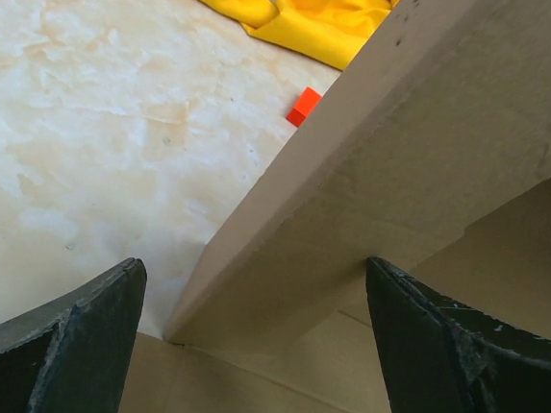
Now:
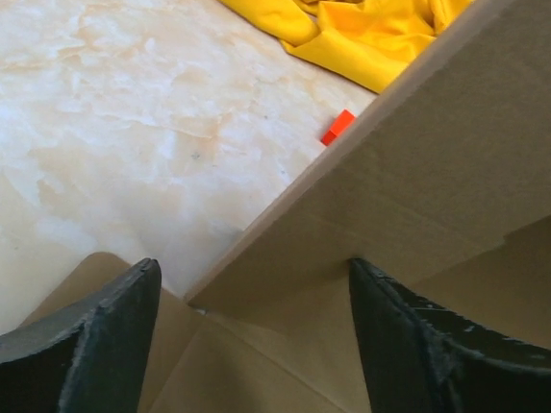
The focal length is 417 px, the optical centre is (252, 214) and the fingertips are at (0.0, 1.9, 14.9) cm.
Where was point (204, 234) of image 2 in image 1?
[180, 214]
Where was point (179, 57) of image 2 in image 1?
[142, 46]
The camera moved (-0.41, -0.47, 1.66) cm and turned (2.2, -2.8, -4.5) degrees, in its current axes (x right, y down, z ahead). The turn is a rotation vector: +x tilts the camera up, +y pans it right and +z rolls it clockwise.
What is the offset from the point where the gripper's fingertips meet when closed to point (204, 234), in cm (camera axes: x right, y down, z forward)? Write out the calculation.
Match in image 1: (180, 214)
Lens distortion: small
With the camera's turn undone = (180, 214) rotated by (-2.2, 2.8, 4.5) degrees = (200, 225)
Disparity in y = 225 - 234 = -9 px, too small to triangulate
Depth ≈ 22.4 cm
Right of the camera = (x - centre x) · depth / focal length = (204 - 252) · 22.4 / 417 = -2.6 cm
Down from the camera = (y - centre y) · depth / focal length = (234 - 214) · 22.4 / 417 = 1.1 cm
Offset = (right, down, depth) - fingertips = (-2.6, 1.1, 22.4) - (0.0, 1.9, 14.9) = (-2.6, -0.8, 7.5) cm
If I closed now, would that point be between the fingertips? no
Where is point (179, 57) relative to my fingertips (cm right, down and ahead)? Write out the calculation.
Match in image 1: (142, 46)
Lens distortion: small
With the camera's turn undone = (142, 46) rotated by (-2.2, 2.8, 4.5) degrees = (177, 59)
Disparity in x = 177 - 179 = -2 px, too small to triangulate
Depth ≈ 30.5 cm
Right of the camera = (x - centre x) · depth / focal length = (179 - 252) · 30.5 / 417 = -5.3 cm
Down from the camera = (y - centre y) · depth / focal length = (57 - 214) · 30.5 / 417 = -11.5 cm
Offset = (right, down, depth) - fingertips = (-5.3, -11.5, 30.5) - (0.0, 1.9, 14.9) = (-5.3, -13.4, 15.6) cm
If I closed now, would that point be between the fingertips? no
